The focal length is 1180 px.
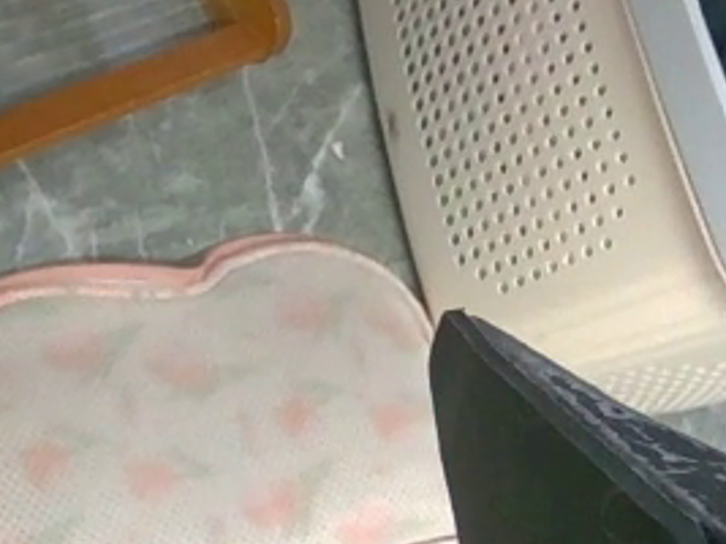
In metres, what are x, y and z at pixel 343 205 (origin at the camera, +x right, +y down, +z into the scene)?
(-0.011, -0.034, 0.602)

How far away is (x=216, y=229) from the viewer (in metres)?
0.543

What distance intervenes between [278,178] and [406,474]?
0.511 feet

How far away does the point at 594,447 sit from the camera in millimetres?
103

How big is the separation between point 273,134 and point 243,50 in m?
0.048

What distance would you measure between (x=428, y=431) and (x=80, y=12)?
249 mm

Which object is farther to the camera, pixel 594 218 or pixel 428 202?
pixel 428 202

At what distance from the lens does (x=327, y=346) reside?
1.813ft

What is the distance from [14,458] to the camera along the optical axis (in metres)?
0.431

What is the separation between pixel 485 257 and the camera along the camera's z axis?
0.572 metres

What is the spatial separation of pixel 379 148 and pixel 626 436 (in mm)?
531

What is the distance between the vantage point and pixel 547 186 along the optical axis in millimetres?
539

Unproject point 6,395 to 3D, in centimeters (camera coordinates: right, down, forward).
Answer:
(-13.9, 4.9, 44.7)

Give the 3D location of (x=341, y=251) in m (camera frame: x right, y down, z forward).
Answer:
(-0.013, -0.010, 0.590)

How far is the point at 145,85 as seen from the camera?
0.514 metres

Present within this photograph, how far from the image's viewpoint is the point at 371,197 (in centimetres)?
61.6

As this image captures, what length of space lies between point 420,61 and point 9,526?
1.044ft

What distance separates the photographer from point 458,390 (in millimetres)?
141

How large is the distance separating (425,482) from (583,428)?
43.0 cm
